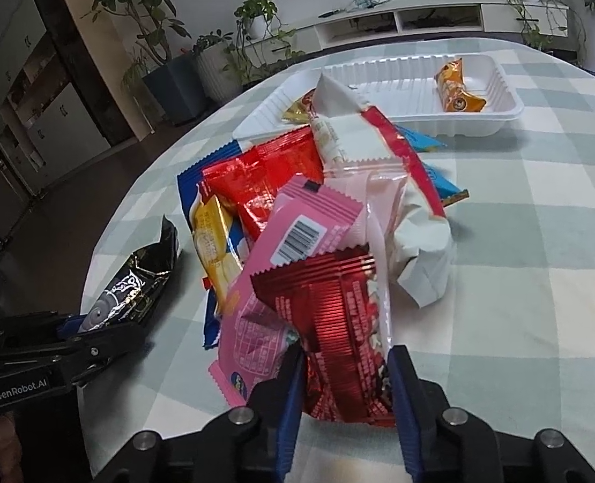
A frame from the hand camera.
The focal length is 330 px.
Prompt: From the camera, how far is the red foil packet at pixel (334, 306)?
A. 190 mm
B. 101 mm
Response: B. 101 mm

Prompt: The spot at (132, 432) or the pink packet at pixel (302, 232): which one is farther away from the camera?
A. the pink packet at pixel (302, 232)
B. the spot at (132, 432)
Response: B. the spot at (132, 432)

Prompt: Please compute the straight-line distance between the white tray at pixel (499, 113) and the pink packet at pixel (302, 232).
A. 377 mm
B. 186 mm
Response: B. 186 mm

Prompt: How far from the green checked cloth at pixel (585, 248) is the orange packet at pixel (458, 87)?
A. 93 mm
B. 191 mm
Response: B. 191 mm

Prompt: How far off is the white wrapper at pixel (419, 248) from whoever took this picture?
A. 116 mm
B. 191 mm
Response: A. 116 mm

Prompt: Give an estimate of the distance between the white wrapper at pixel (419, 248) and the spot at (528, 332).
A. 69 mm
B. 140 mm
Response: A. 69 mm

